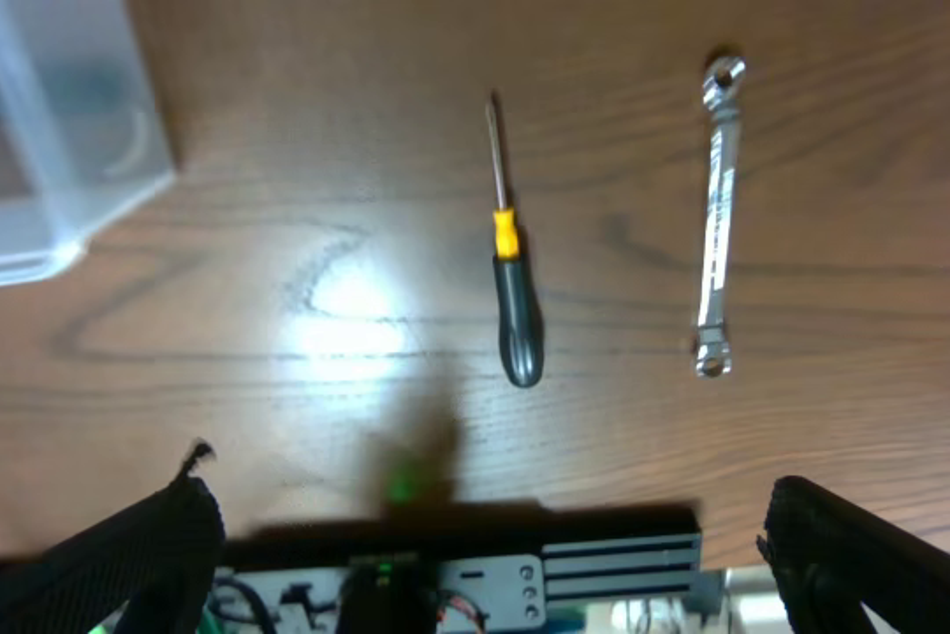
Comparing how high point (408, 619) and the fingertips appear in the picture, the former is lower.
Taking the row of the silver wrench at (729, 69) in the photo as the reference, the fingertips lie below it.
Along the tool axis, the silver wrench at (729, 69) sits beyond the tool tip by 20.7cm.
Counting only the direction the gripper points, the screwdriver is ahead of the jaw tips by 19.4cm.
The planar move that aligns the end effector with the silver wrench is 10.7cm to the right and 6.5cm up.
